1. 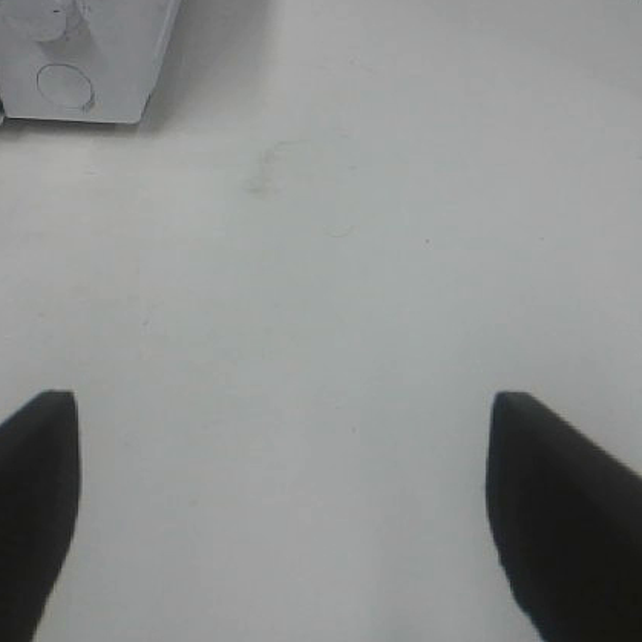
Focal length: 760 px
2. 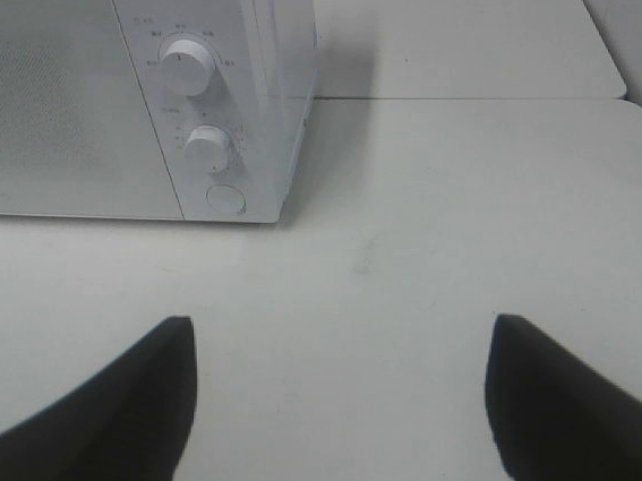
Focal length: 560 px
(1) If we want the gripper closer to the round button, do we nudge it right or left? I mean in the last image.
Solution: left
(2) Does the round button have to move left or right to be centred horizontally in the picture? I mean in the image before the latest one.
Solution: right
